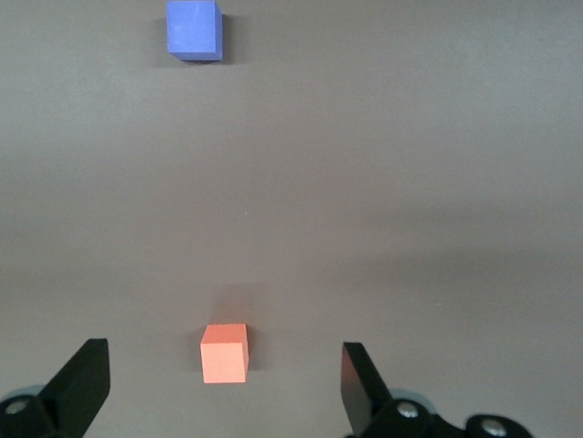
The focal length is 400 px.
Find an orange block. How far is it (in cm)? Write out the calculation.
Pixel: (224, 351)
Opposite edges: (223, 324), (226, 382)
Span in pixels = √((226 − 223)² + (382 − 324)²) = 58 px
Real span ≈ 8.2 cm
Distance = focal length × real span ÷ span in pixels = 400 × 8.2 ÷ 58 = 56.6 cm
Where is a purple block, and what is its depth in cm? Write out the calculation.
Pixel: (195, 29)
Opposite edges: (166, 30), (223, 30)
Span in pixels = 223 − 166 = 57 px
Real span ≈ 7.3 cm
Distance = focal length × real span ÷ span in pixels = 400 × 7.3 ÷ 57 = 51.2 cm
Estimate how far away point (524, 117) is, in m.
0.540
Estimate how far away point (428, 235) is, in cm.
57.9
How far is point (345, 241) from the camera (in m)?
0.587
